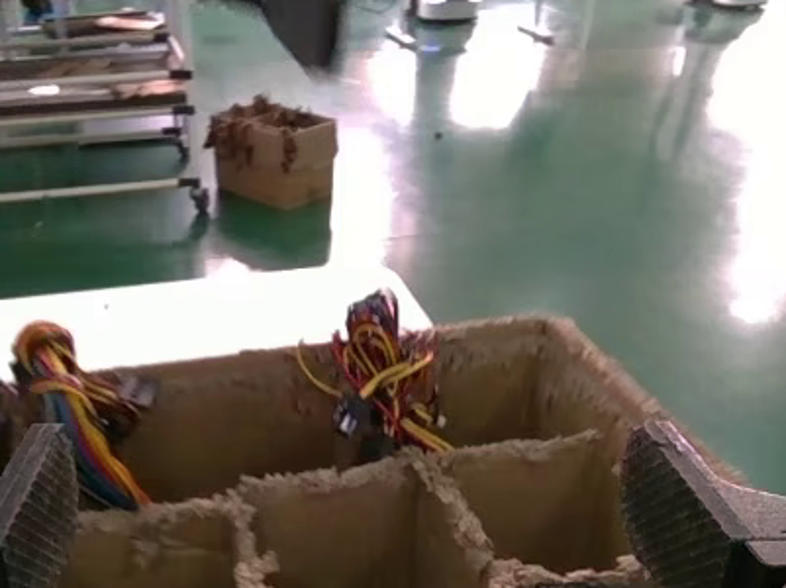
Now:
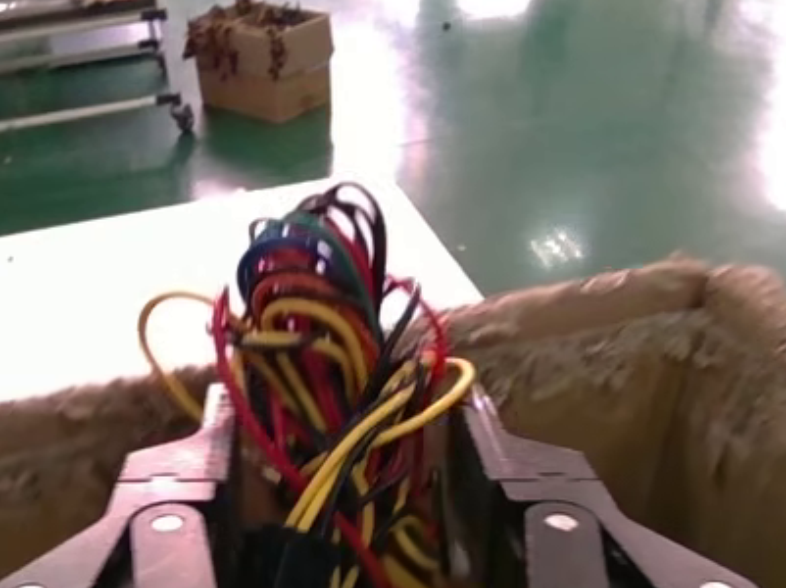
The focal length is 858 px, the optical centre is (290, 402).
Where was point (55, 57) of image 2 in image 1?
[84, 136]
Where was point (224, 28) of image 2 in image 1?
[243, 125]
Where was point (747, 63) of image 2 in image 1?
[708, 190]
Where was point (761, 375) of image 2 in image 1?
[562, 361]
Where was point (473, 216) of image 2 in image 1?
[454, 305]
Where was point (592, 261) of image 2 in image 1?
hidden
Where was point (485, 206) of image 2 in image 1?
[464, 297]
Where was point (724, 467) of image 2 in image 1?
[550, 402]
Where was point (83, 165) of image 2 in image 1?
[107, 234]
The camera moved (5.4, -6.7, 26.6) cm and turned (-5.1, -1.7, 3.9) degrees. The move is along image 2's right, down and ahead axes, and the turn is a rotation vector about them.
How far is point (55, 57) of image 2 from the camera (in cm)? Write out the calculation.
In image 1: (84, 136)
Lens distortion: small
Without the rotation = (84, 136) rotated by (5.1, 1.7, -3.9) degrees = (84, 66)
Parallax in x = 84 - 55 = 29 px
Pixels from centre = 84 - 290 = -206 px
Depth = (focal length * move right - pixels from centre * move ahead) / parallax = (858 * 5.4 - (-206) * 26.6) / 29 = (4633.2 - (-5479.6)) / 29 = 10112.8 / 29 = 348.7 cm
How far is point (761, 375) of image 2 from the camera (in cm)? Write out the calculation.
In image 1: (562, 361)
Lens distortion: small
Without the rotation = (562, 361) rotated by (5.1, 1.7, -3.9) degrees = (587, 263)
Parallax in x = 587 - 761 = -174 px
Pixels from centre = 587 - 290 = 297 px
Depth = (focal length * move right - pixels from centre * move ahead) / parallax = (858 * 5.4 - 297 * 26.6) / (-174) = (4633.2 - 7900.2) / (-174) = -3267 / (-174) = 18.8 cm
